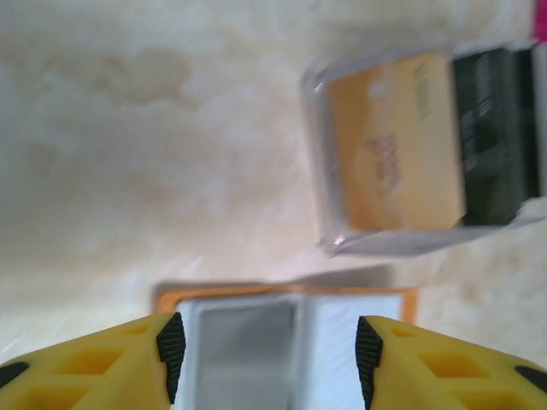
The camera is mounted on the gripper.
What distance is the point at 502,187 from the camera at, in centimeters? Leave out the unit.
16.6
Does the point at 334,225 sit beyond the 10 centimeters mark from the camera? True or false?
true
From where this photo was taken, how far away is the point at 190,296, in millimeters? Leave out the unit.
164
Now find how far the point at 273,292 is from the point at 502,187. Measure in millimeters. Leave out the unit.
129
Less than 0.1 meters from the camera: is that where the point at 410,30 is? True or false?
false
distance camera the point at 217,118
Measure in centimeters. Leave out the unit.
16.8
